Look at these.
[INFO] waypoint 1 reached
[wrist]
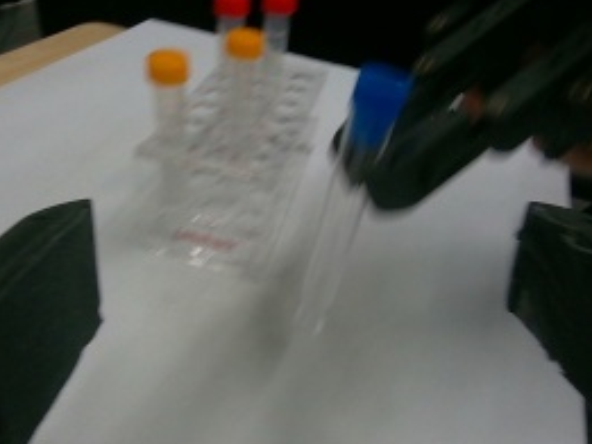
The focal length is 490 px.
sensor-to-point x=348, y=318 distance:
11 inches
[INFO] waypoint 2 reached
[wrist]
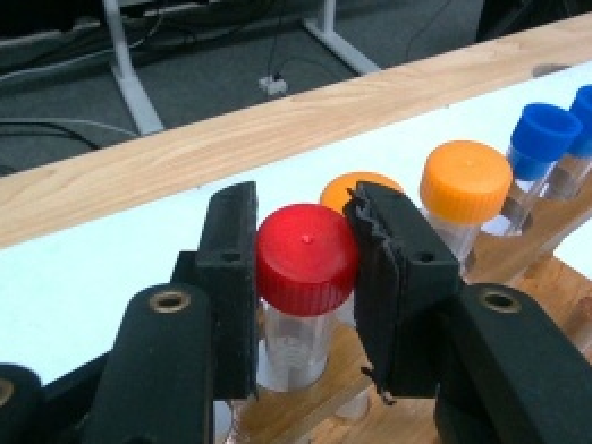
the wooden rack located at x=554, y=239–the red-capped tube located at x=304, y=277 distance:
5 inches
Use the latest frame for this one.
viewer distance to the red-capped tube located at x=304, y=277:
3 inches
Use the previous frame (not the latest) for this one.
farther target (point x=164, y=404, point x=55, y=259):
point x=164, y=404
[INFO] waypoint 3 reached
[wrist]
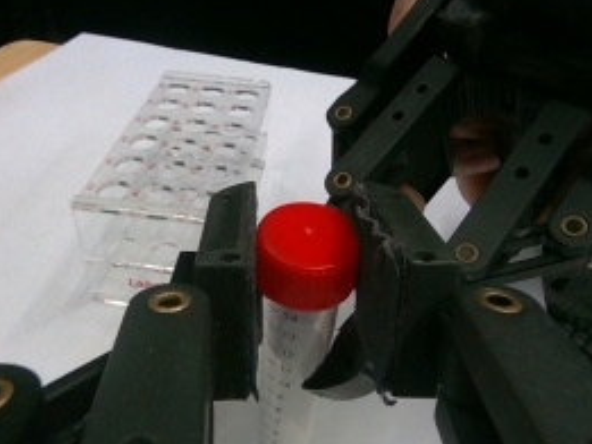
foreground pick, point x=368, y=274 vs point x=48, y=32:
point x=368, y=274
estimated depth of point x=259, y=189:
14 inches
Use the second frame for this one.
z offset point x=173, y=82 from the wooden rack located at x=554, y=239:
56 inches
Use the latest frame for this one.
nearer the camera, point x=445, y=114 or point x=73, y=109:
point x=445, y=114
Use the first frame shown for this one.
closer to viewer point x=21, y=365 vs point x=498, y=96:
point x=21, y=365
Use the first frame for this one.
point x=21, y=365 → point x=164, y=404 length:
7 inches
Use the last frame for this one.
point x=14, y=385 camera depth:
2 inches
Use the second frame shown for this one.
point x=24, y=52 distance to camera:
68 inches
